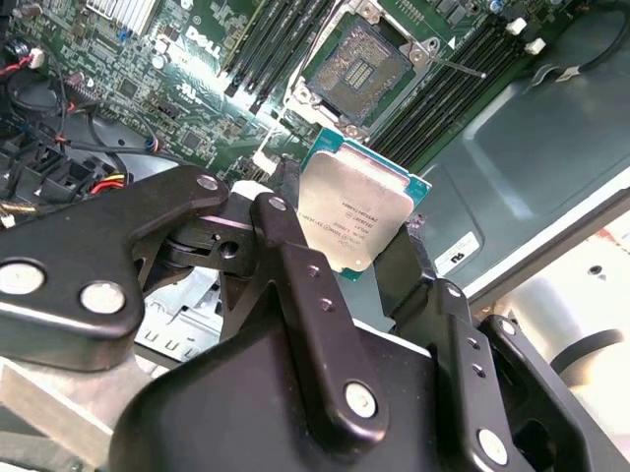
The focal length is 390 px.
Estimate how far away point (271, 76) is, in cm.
28.2
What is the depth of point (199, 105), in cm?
29.9
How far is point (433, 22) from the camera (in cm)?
26.0
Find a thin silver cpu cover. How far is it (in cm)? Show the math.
Position in the image: (357, 197)
Edge pixels: (300, 180), (395, 234)
Span in pixels = √((395 − 300)² + (234 − 180)²) = 109 px
Actual span ≈ 4.2 cm
Depth = focal length × actual span ÷ span in pixels = 390 × 4.2 ÷ 109 = 15.0 cm
